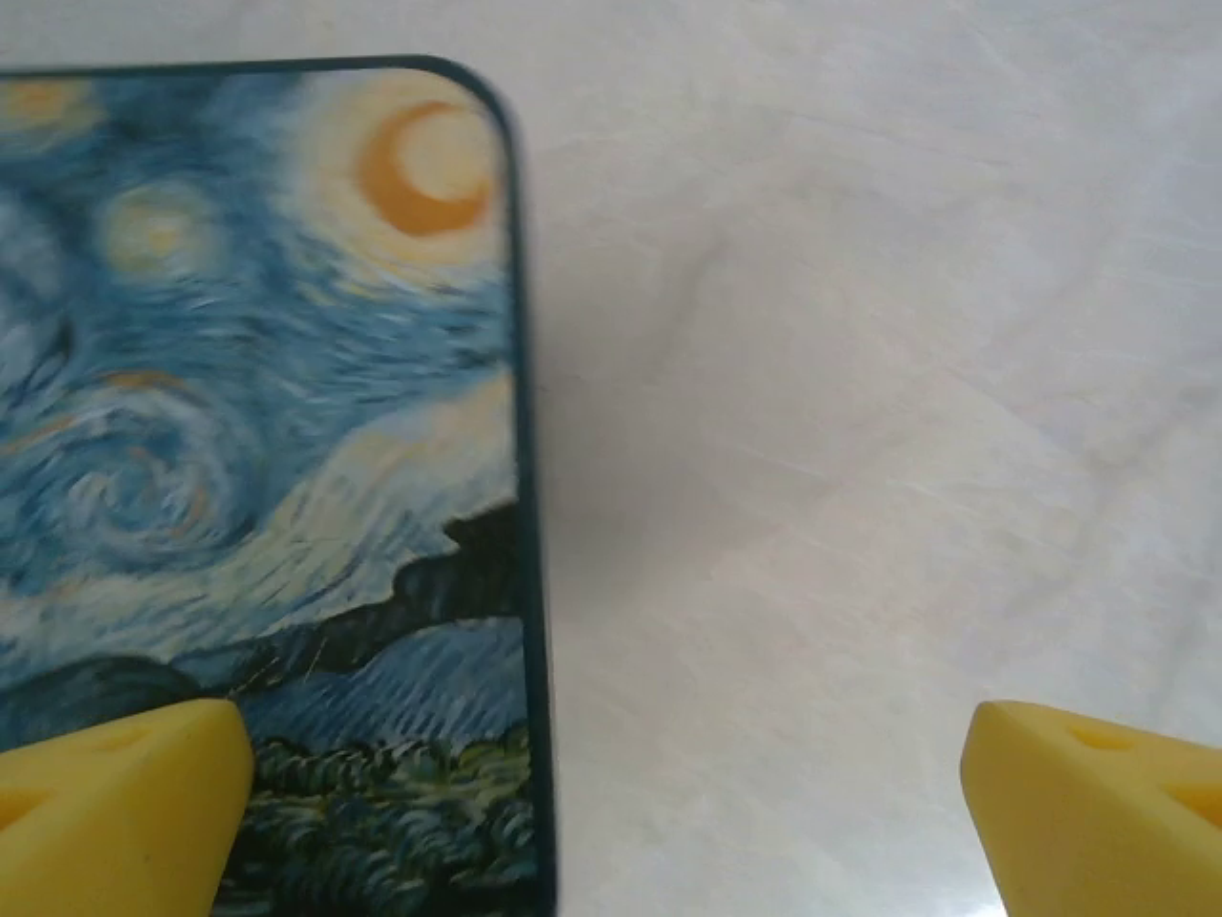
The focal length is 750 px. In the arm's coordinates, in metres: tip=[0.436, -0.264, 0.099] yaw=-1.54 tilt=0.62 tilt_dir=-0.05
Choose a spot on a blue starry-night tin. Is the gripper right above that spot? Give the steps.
Blue starry-night tin: at (251, 440)
Spot straight below the gripper: (584, 673)
Error right in the image ~ -0.044 m
Error up in the image ~ 0.037 m
Image right, in the arm's axes = (cos(yaw), sin(yaw)) = (cos(-1.54), sin(-1.54)) = (0.031, -1.000)
Image up, in the arm's axes = (-sin(yaw), cos(yaw)) = (1.000, 0.031)
Move = error right * image right + error up * image up = -0.044 * (0.031, -1.000) + 0.037 * (1.000, 0.031) = (0.036, 0.045) m
Target = tip + move = (0.436, -0.264) + (0.036, 0.045) = (0.472, -0.219) m
Distance to move = sqrt(0.036**2 + 0.045**2) = 0.058 m
Lined up (within 0.02 m)? 0.058 >= 0.02, so no
